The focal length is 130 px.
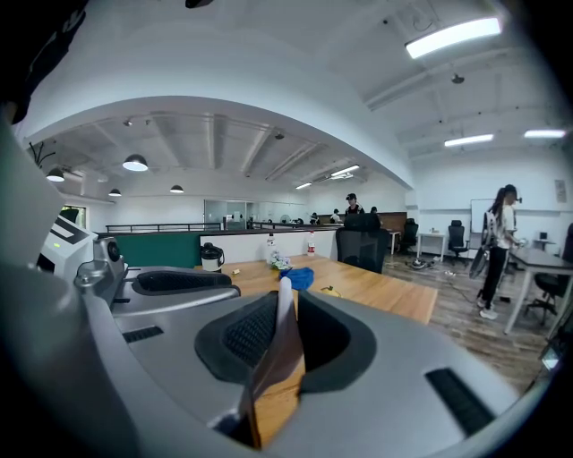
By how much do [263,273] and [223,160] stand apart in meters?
5.370

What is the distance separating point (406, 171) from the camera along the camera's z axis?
2811mm

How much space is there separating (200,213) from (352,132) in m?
5.746

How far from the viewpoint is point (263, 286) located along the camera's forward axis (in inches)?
23.81

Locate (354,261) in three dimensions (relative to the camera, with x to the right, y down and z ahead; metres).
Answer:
(0.636, 0.348, 1.194)

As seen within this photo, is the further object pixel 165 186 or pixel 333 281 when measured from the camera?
pixel 165 186

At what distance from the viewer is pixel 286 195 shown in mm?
5863

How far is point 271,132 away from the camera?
9.826 feet

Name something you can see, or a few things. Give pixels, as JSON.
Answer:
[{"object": "calculator", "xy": [277, 358]}]

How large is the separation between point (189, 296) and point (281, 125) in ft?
5.492

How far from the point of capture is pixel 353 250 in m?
1.232

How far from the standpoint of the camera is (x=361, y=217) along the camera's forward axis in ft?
4.015

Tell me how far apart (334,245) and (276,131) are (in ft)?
9.580

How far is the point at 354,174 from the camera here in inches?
180.24

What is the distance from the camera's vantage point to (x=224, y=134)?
3.197 meters

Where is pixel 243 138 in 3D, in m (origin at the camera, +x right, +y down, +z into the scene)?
(-1.320, -2.577, 3.455)

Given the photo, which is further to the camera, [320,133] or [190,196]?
[190,196]

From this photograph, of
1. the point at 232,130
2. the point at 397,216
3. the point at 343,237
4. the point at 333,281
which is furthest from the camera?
the point at 397,216
